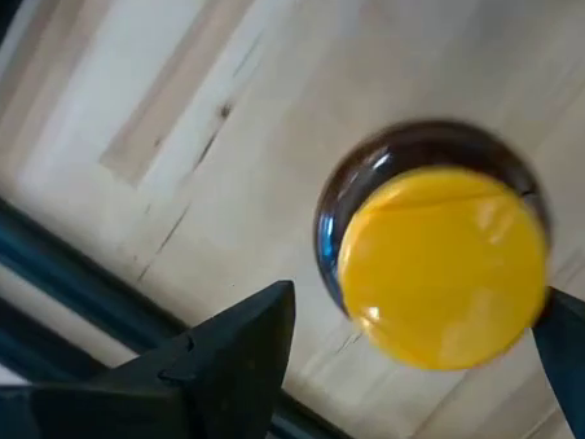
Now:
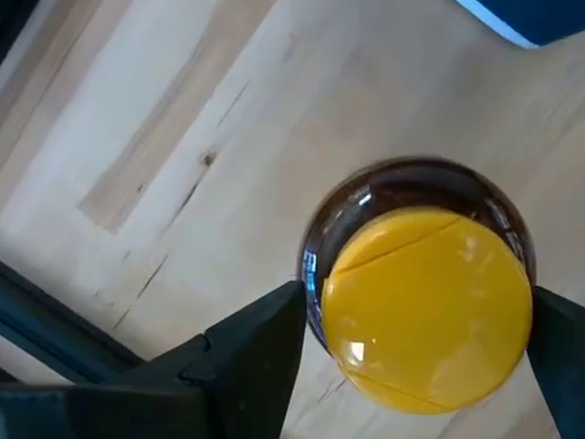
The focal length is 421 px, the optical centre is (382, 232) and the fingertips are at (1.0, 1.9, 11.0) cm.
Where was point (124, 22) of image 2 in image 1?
out of view
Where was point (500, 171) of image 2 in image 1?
[517, 126]
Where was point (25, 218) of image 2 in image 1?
[48, 173]
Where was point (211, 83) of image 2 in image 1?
[224, 35]
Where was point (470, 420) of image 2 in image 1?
[484, 374]
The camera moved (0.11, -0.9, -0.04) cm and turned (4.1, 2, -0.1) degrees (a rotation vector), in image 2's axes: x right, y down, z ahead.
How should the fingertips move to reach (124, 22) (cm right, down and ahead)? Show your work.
Match in image 1: out of view, so can't triangulate
Estimated depth ≈ 21.1 cm
Right of the camera ≈ -13.1 cm
Down from the camera ≈ -10.7 cm
From the fingertips = (right, down, depth) − fingertips = (-13.1, -10.7, 21.1) − (1.0, 1.9, 11.0) = (-14.1, -12.6, 10.1) cm
Between the fingers? no
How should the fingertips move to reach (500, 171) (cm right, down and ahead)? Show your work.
Match in image 1: (517, 126)
Lens distortion: small, but the parallax is too slight for a reliable depth
Estimated depth ≈ 22.1 cm
Right of the camera = (x − centre x) × depth / focal length = (500 − 382) × 22.1 / 421 = 6.2 cm
Down from the camera = (y − centre y) × depth / focal length = (171 − 232) × 22.1 / 421 = -3.2 cm
From the fingertips = (right, down, depth) − fingertips = (6.2, -3.2, 22.1) − (1.0, 1.9, 11.0) = (5.2, -5.1, 11.1) cm
Between the fingers? no
